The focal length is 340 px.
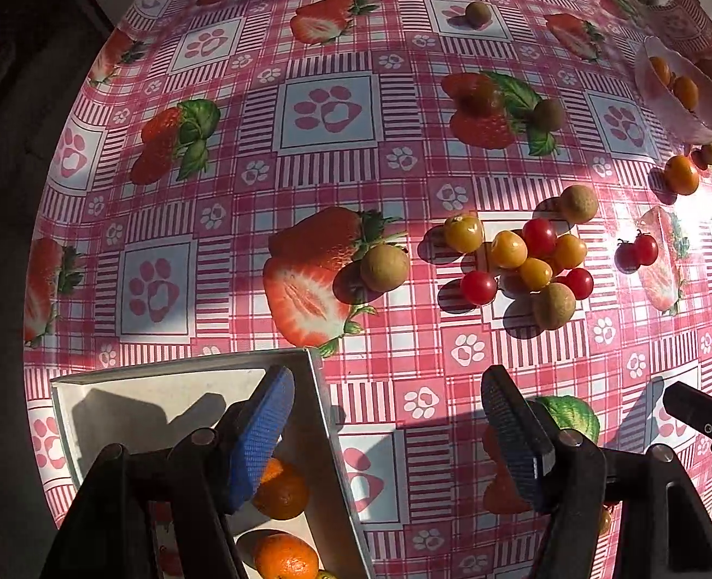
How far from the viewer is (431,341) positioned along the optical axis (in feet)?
0.618

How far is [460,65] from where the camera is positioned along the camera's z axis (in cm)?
21.9

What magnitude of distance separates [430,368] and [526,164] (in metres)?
0.153

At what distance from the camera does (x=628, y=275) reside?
0.182 m

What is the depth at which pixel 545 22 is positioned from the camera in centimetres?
22.4

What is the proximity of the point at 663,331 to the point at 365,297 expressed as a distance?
0.224 m

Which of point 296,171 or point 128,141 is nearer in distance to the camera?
point 296,171

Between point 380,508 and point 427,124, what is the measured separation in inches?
9.95

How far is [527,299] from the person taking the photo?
0.187m

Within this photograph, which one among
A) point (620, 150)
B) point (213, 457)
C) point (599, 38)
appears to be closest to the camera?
point (213, 457)

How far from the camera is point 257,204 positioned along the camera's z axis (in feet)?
0.690

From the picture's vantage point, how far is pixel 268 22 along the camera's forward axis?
246 mm

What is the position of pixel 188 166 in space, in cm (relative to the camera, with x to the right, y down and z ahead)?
(-12.8, -9.0, 22.0)

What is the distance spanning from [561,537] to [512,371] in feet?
0.496

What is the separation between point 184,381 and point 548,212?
0.264m

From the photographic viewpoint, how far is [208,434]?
0.254 feet

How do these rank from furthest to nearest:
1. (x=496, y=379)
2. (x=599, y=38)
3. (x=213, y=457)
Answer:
1. (x=599, y=38)
2. (x=496, y=379)
3. (x=213, y=457)

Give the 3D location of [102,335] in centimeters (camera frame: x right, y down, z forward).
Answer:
(-19.8, 3.7, 20.7)

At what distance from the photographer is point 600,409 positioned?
17.0 cm

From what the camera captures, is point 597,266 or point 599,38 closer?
point 597,266

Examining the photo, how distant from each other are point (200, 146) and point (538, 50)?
30.4 centimetres

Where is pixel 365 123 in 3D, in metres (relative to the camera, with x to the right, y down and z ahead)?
(0.004, -0.115, 0.214)

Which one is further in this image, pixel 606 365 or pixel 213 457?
pixel 606 365
